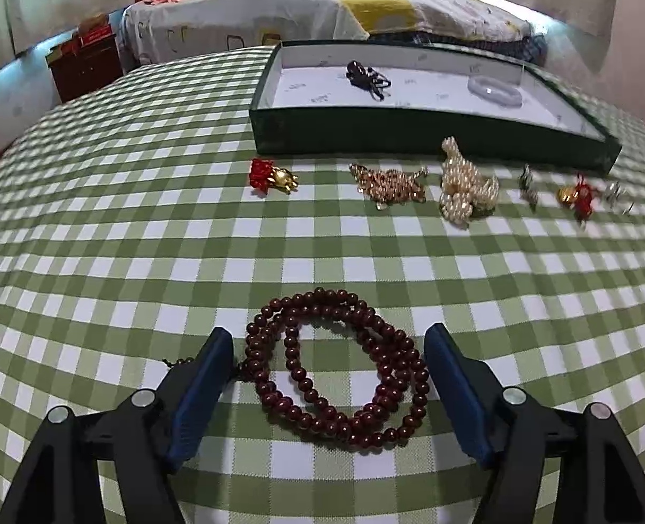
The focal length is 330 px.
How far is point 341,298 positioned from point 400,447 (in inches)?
2.59

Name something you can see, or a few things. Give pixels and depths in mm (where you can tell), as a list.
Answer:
- dark green tray [432,134]: 203 mm
- gold brooch [389,185]: 185 mm
- pale bangle [493,87]
- dark red bead necklace [341,384]

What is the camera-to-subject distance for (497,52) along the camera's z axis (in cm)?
92.0

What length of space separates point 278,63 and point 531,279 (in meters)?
0.328

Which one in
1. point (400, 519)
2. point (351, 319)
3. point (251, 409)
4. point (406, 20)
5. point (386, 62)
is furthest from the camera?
point (406, 20)

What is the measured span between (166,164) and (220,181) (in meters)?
0.058

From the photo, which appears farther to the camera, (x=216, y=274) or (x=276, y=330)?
(x=216, y=274)

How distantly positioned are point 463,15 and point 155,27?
135.5 cm

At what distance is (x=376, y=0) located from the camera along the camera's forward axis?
51.2 centimetres

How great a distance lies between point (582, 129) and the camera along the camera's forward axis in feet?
0.799

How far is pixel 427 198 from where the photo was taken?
0.187 metres

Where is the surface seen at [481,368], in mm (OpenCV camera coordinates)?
(48, 33, 86)

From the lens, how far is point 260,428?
0.352 feet

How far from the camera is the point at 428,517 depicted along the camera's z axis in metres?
0.084

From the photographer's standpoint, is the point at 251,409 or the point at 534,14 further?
the point at 534,14

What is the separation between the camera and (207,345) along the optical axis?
0.103m

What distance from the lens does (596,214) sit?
182mm

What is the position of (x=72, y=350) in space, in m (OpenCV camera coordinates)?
(-0.126, 0.046, 0.123)
